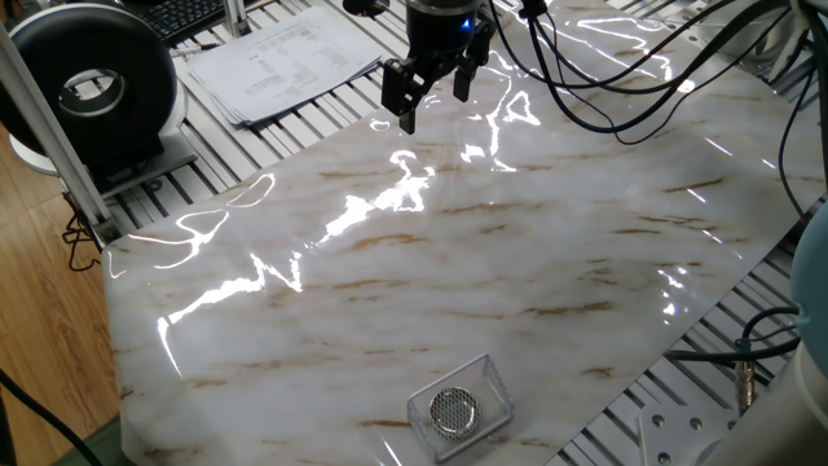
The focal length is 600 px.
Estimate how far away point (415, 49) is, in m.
0.644
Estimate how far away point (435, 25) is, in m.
0.611
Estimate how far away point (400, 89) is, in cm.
65.4
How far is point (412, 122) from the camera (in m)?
0.708
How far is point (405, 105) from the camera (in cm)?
68.4
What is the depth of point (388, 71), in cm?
64.9
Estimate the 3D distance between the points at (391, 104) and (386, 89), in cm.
1.7
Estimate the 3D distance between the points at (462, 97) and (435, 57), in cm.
10.7
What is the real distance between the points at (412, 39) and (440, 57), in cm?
4.1
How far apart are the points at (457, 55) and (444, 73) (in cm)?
2.8
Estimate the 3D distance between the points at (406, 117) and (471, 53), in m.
0.119
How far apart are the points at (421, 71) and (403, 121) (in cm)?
6.6
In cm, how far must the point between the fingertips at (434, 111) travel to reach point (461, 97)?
4.4
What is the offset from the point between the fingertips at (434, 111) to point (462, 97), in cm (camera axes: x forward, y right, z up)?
1.3, 3.7, 2.1
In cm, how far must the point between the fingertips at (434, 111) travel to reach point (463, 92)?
4.6
